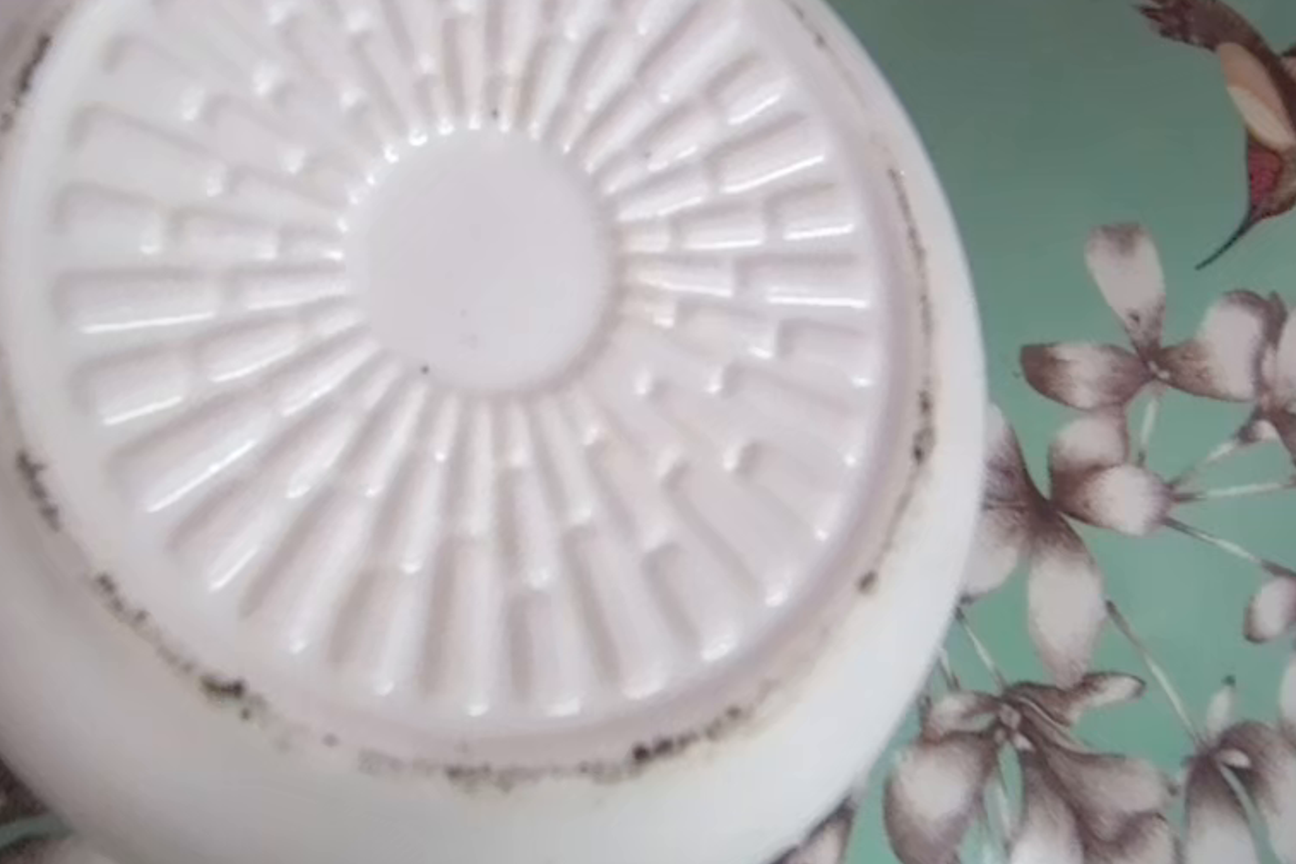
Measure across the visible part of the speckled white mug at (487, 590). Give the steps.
True size: about 8.0 cm
Edge pixels: (91, 835), (971, 292)
Size in the image = sqrt((971 - 91)^2 + (835 - 292)^2) = 1034 px
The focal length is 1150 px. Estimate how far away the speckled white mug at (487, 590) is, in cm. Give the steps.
Depth = focal length * true size / size in the image = 1150 * 8.0 / 1034 = 8.9 cm
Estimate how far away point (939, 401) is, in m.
0.094
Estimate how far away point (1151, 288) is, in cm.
22.5
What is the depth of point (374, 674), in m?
0.077
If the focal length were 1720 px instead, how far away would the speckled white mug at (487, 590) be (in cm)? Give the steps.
Depth = focal length * true size / size in the image = 1720 * 8.0 / 1034 = 13.3 cm
